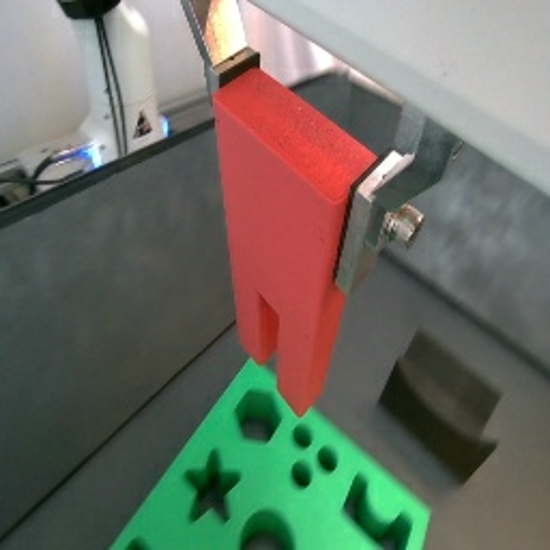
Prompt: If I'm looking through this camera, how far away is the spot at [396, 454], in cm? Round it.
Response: Roughly 42 cm

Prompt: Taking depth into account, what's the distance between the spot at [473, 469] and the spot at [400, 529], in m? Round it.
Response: Roughly 0.11 m

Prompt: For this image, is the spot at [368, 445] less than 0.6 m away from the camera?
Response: Yes

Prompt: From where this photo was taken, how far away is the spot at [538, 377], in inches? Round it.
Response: Roughly 20 in

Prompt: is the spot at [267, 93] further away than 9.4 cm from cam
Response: Yes

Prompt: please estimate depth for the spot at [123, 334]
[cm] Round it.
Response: Roughly 41 cm

